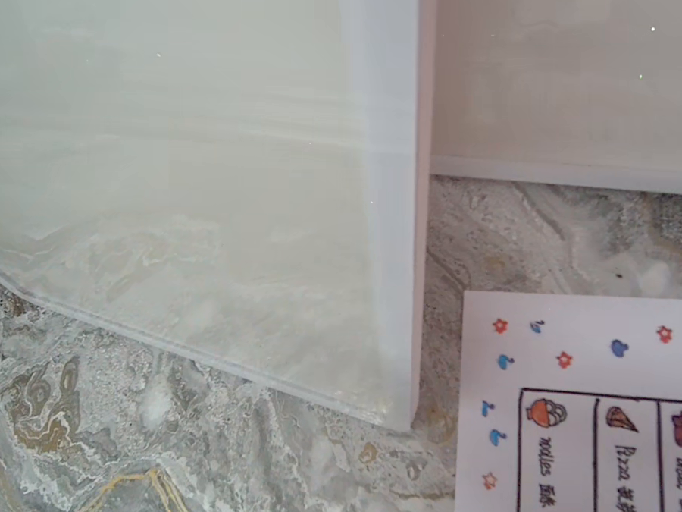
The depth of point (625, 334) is 22.3 cm.
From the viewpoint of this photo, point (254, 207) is 11.8 cm away.
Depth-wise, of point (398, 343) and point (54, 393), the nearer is point (398, 343).
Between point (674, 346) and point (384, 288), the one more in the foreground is point (384, 288).
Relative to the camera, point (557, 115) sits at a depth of 22.7 cm.
